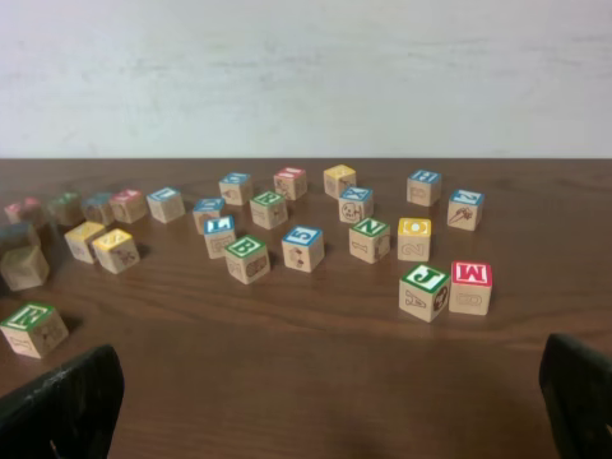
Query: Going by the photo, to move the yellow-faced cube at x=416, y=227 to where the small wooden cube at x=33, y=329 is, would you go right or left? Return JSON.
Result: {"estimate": "left"}
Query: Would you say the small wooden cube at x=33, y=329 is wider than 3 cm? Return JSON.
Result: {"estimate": true}
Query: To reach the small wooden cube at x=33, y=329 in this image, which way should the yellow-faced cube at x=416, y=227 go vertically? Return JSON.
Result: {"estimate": "down"}
